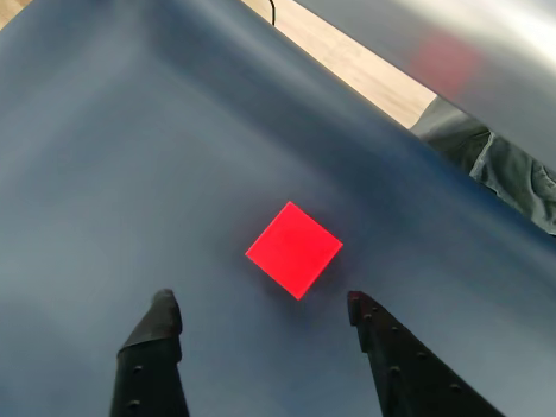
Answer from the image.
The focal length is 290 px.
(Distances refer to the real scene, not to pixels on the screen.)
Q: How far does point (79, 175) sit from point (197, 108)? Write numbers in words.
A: Seventy-three millimetres.
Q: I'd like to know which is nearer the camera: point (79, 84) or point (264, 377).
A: Point (264, 377).
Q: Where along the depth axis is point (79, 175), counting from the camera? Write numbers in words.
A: One hundred sixty-four millimetres.
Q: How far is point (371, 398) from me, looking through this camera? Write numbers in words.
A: One hundred thirty-six millimetres.
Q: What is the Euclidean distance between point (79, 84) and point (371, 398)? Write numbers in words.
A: Two hundred twenty-five millimetres.
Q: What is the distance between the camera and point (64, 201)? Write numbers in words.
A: One hundred sixty-three millimetres.
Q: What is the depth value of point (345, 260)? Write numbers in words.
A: One hundred forty-four millimetres.
